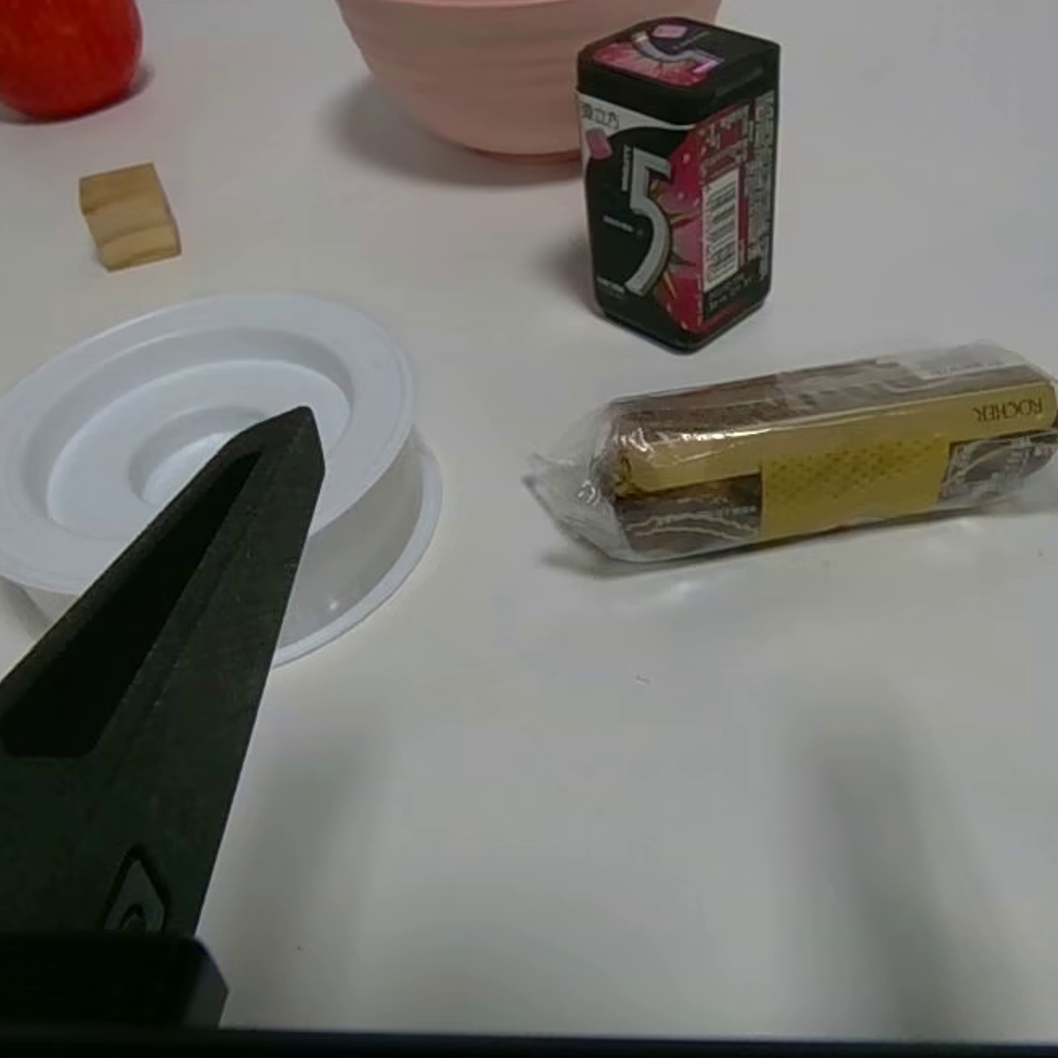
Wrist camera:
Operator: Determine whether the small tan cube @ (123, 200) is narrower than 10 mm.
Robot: nope
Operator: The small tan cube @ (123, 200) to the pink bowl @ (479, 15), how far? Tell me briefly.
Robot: 137 mm
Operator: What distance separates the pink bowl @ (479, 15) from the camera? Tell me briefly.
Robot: That's 324 mm.
